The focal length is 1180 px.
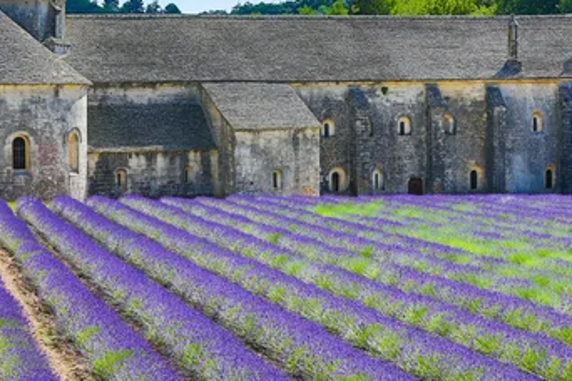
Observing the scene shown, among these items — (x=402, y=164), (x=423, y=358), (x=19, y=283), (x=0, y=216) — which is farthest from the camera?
(x=402, y=164)

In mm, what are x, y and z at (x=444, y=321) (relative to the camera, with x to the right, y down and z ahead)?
(2263, 1878, 17059)

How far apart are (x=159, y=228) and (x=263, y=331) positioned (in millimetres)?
13731

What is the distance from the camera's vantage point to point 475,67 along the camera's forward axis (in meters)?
50.1

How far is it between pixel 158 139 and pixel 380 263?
71.4 feet

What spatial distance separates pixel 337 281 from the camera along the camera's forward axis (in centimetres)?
2108

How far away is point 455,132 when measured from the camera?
49424 mm

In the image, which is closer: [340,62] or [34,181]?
[34,181]

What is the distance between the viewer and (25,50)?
41554 mm

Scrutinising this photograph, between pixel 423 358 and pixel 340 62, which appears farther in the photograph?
pixel 340 62

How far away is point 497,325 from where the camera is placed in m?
16.7

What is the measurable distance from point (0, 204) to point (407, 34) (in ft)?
70.8

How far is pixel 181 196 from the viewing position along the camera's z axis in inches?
1749

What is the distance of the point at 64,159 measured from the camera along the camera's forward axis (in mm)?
41602

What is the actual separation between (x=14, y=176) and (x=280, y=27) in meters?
15.0

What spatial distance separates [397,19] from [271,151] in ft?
42.2

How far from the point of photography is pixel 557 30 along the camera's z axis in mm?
54028

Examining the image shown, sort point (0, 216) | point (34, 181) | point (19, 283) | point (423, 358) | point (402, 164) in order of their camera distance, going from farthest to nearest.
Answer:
1. point (402, 164)
2. point (34, 181)
3. point (0, 216)
4. point (19, 283)
5. point (423, 358)

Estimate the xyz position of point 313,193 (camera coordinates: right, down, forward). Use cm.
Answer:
(104, 9, 4459)

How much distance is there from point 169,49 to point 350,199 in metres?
10.7

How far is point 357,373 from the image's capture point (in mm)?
13929

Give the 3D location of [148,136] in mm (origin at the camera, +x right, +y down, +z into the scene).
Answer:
(-5173, -2037, 44198)

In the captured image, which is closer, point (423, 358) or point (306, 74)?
point (423, 358)
